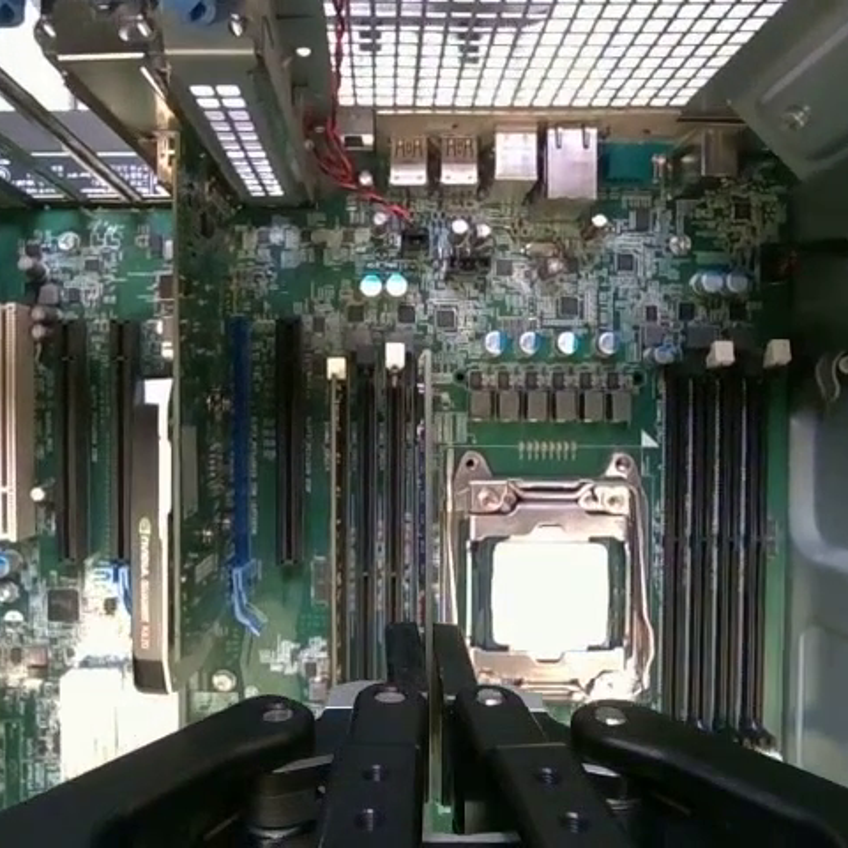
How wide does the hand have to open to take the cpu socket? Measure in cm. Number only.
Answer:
7.2
